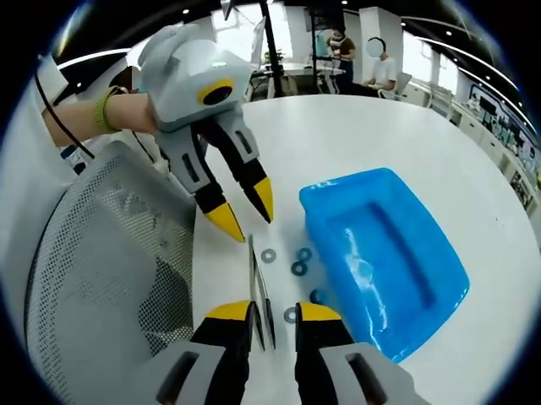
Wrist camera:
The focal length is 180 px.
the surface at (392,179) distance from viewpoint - 0.172m
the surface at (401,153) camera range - 0.285m
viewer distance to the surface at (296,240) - 0.195m
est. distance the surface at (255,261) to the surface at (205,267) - 0.057m
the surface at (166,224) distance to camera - 0.208m
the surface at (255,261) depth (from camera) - 0.184m
